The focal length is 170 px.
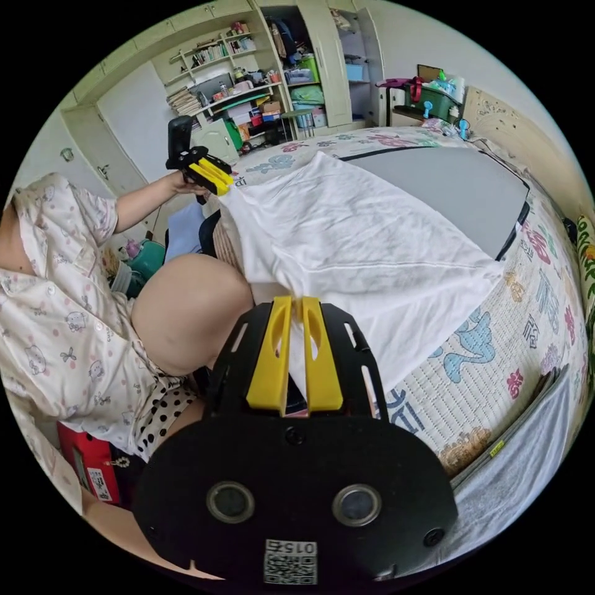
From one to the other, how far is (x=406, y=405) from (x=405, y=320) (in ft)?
0.498

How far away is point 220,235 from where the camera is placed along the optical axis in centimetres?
51.6

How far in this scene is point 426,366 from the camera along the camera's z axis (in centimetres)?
25.5

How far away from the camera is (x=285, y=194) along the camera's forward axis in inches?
19.47

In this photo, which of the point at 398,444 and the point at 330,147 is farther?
the point at 330,147

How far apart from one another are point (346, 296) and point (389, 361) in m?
0.132

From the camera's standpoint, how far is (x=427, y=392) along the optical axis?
236 millimetres

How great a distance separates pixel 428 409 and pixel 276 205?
0.621 meters

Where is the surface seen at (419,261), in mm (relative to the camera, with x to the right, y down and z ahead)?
(235, -81, 288)

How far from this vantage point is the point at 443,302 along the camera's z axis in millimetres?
264

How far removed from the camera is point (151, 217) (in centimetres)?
224.8

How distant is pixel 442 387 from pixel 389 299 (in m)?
0.196

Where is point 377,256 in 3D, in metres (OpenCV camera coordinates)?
(0.154, -0.092, 0.317)

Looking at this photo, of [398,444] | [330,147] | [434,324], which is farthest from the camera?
[330,147]

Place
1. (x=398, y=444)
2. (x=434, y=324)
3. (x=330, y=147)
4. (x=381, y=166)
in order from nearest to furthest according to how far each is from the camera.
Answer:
1. (x=398, y=444)
2. (x=434, y=324)
3. (x=381, y=166)
4. (x=330, y=147)

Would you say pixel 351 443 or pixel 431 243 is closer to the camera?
pixel 351 443

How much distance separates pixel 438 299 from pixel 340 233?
0.244m

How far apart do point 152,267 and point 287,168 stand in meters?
1.561

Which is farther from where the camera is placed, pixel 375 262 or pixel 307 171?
pixel 307 171

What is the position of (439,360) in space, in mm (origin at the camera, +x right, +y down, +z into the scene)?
(260, 106, 252)

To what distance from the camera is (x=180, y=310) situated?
24.4 cm

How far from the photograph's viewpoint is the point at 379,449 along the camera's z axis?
3.9cm

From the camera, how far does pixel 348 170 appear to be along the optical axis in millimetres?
478
